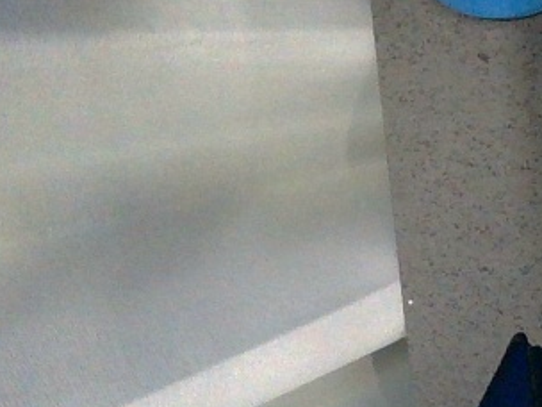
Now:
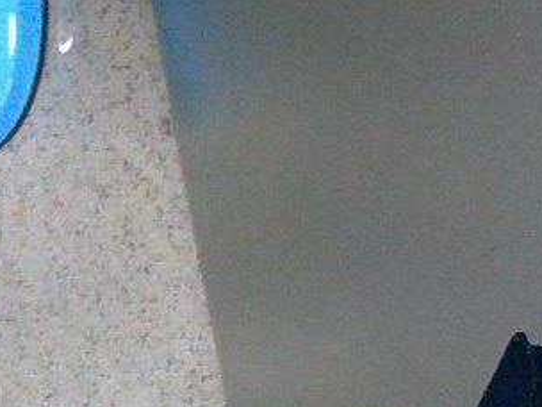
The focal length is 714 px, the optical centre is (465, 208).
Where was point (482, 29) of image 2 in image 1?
out of view
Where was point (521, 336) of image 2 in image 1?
on the gripper
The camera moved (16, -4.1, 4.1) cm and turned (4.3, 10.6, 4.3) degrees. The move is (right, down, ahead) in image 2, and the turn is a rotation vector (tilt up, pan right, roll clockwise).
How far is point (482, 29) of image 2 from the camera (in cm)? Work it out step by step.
Match in image 1: out of view, so can't triangulate
Depth ~ 9.4 cm
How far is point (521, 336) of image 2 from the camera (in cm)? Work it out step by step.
Match in image 1: it moves with the camera, so can't triangulate
Depth ~ 8.8 cm
